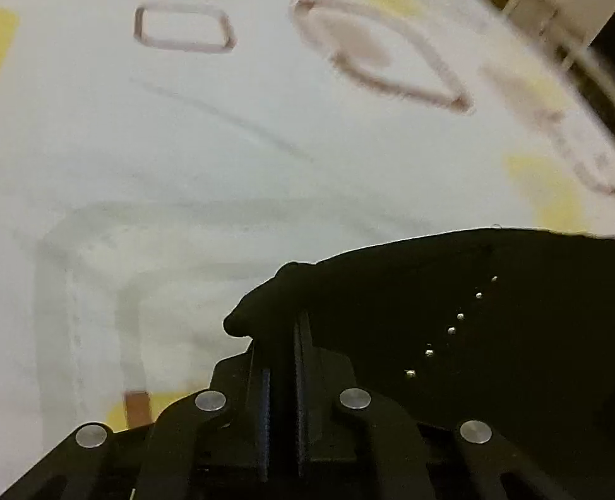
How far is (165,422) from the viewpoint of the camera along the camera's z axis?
68 millimetres

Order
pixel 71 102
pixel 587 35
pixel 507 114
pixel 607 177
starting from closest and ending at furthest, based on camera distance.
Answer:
pixel 71 102 → pixel 507 114 → pixel 607 177 → pixel 587 35

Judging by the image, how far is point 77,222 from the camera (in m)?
0.21

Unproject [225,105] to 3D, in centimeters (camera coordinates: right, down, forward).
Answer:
(-6.9, -12.2, 30.8)

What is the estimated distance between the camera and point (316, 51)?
0.41 metres

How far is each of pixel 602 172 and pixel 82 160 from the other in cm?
92.7

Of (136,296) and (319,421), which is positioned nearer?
(319,421)

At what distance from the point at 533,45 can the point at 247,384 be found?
246.8 centimetres

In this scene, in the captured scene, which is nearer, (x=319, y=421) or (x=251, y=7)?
(x=319, y=421)

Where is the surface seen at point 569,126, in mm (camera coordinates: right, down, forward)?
(619, -273, 718)

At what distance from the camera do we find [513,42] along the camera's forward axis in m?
0.99

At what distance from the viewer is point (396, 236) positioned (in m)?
0.30

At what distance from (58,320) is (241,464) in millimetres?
164

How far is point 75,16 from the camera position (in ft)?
0.99

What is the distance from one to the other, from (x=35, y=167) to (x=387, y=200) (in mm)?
275

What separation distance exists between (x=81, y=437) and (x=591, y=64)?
2352 millimetres

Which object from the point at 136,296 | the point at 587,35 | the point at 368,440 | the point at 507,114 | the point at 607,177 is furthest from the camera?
the point at 587,35

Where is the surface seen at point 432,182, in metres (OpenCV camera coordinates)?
(0.122, -0.064, 0.361)

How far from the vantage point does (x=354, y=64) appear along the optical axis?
0.43 meters

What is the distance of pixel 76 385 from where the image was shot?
0.16 m

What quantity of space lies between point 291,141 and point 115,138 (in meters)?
0.14

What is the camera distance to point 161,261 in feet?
0.71

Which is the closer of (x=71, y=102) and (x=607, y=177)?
(x=71, y=102)
